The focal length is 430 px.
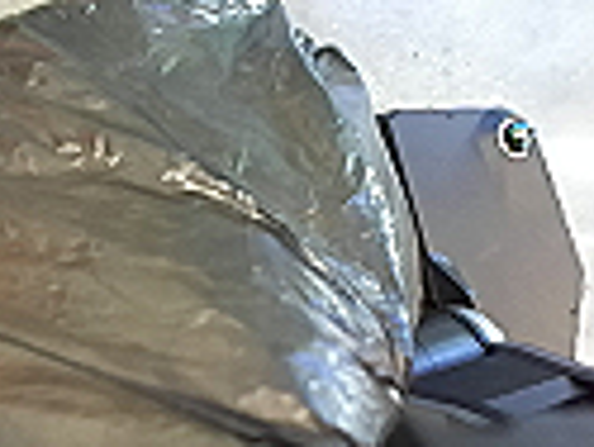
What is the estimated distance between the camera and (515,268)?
565 millimetres

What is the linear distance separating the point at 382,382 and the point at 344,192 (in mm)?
67

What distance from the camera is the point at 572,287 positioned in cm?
60.9

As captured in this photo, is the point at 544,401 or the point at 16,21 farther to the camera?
the point at 544,401

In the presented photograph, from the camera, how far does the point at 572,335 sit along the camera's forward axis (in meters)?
0.58

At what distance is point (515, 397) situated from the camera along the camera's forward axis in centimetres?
27.7

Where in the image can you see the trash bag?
(140, 216)

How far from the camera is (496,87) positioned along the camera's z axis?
106.8 cm

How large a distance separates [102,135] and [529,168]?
61.0 cm

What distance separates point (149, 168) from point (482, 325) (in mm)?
389

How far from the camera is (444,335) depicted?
416mm

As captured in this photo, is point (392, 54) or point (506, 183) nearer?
point (506, 183)

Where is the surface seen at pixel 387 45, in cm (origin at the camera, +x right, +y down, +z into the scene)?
(19.8, -39.5, 97.1)

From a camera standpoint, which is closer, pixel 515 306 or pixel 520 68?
pixel 515 306

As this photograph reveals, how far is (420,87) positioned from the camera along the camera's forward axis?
0.99 m

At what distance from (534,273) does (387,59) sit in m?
0.59

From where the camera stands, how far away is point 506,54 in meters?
1.09

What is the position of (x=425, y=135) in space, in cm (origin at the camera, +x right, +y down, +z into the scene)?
(16.2, -11.2, 56.1)
